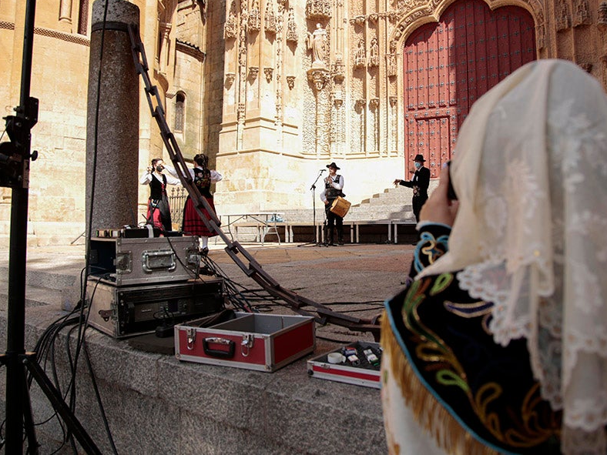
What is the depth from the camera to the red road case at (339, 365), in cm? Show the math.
Edges: (306, 362), (380, 372)
Physical size across the line of sight ≈ 29.1 cm
Size in pixels = √((380 - 306)² + (372 - 362)²) = 75 px
Focal length ≈ 480 px
Distance from the camera = focal length · physical size / size in pixels = 480 · 29.1 / 75 = 186.2 cm
